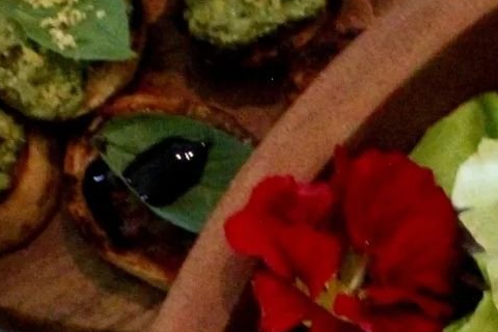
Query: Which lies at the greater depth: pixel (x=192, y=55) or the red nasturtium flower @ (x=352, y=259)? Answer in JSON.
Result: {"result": "pixel (x=192, y=55)"}
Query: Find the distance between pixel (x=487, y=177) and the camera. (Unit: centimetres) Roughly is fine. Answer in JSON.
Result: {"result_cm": 43}
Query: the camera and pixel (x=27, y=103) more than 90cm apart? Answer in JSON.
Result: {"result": false}
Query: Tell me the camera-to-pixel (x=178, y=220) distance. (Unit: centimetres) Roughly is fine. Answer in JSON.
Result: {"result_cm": 51}
